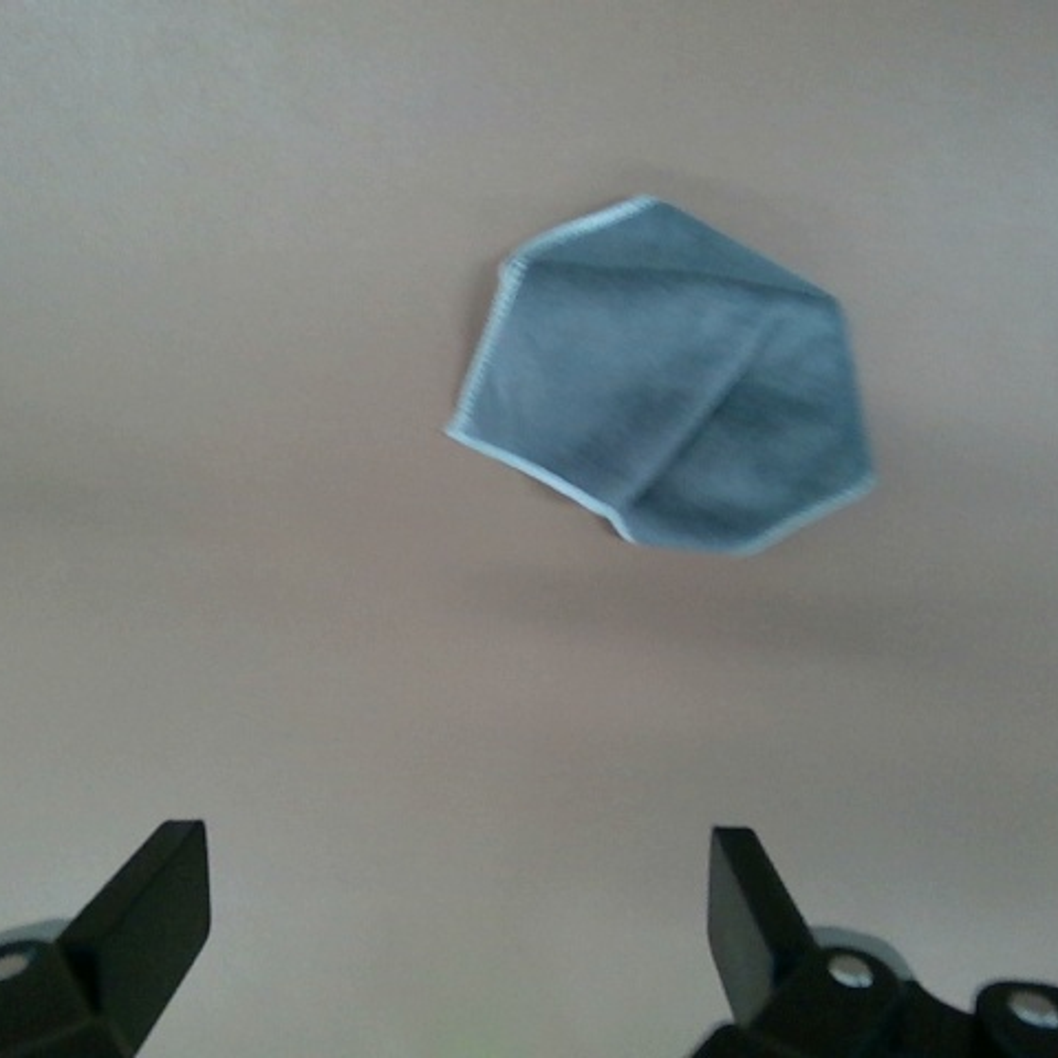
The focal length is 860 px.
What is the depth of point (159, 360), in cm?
42.5
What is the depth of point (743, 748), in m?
0.506
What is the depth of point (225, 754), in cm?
50.3
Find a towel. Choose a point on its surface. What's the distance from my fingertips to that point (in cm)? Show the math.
Where the fingertips would meet: at (467, 842), depth ≈ 16.4 cm
Towel: at (662, 408), depth ≈ 42.7 cm
Forward = object depth - fingertip depth = 42.7 - 16.4 = 26.3 cm
Right of the fingertips ≈ 8.0 cm
Down from the fingertips ≈ -12.1 cm
Straight-line distance = sqrt(forward^2 + right^2 + down^2) = sqrt(26.3^2 + 8.0^2 + (-12.1)^2) = 30.0 cm
